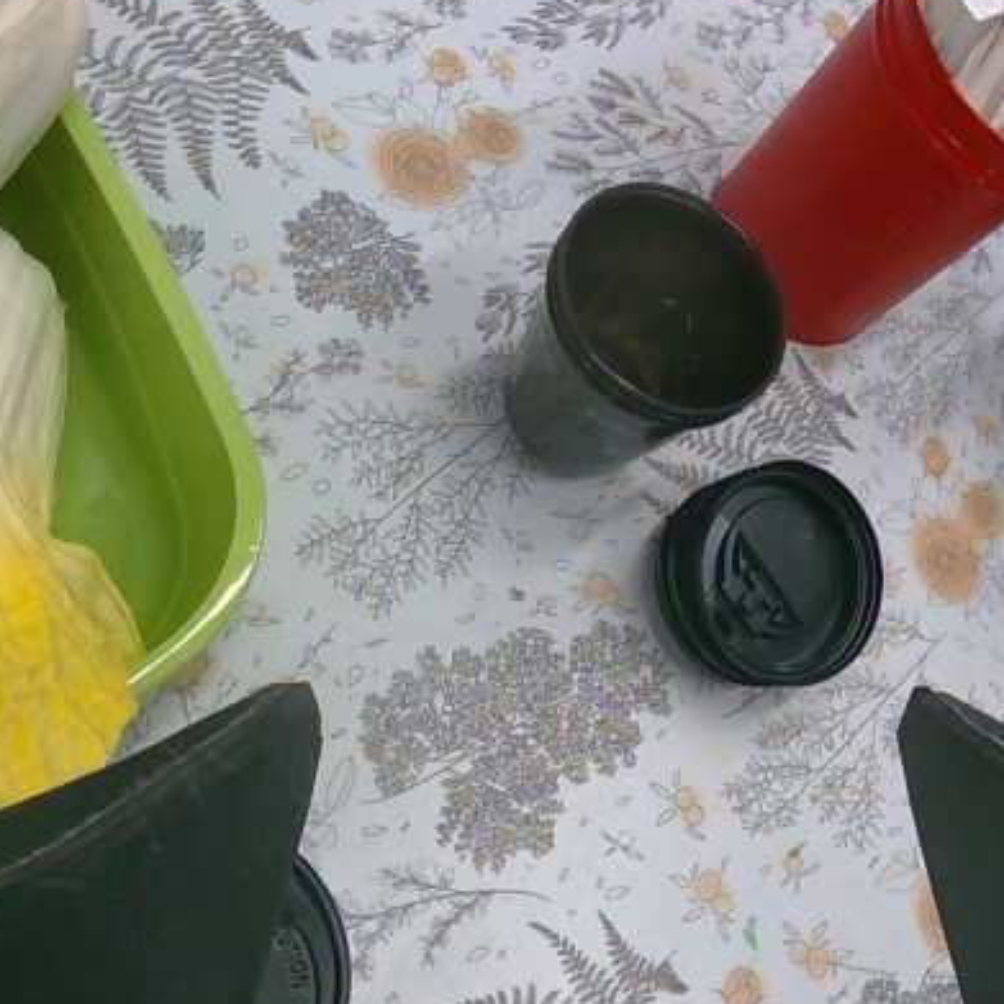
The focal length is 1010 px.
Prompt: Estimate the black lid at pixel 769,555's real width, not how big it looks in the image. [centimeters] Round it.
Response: 10 cm.

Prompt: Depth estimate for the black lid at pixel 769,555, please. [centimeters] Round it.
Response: 42 cm.

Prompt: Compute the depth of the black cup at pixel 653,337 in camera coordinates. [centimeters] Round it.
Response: 42 cm.

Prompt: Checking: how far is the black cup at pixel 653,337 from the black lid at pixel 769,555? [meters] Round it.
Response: 0.10 m.

